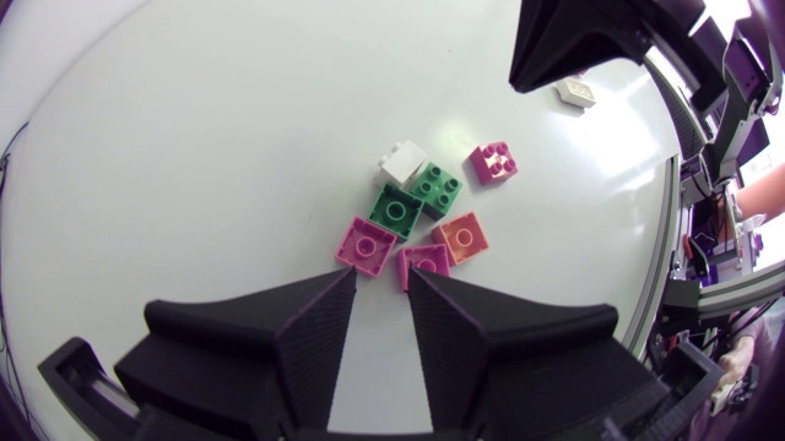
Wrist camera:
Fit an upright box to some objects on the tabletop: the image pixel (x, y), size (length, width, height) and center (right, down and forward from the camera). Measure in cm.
pink toy brick: [366, 246], [3.2, 3.2, 2.2], [-1.9, 2.0, 19.2] cm
white toy brick: [399, 168], [3.4, 2.5, 3.1], [0.5, -3.7, 20.7] cm
pink toy brick: [463, 237], [3.4, 3.1, 2.3], [4.9, 1.6, 20.7] cm
green toy brick: [395, 210], [3.2, 3.0, 2.1], [0.1, -0.5, 20.3] cm
green toy brick: [438, 190], [3.3, 3.2, 2.3], [3.1, -2.1, 21.3] cm
pink toy brick: [494, 162], [3.3, 3.3, 2.3], [9.0, -4.8, 23.2] cm

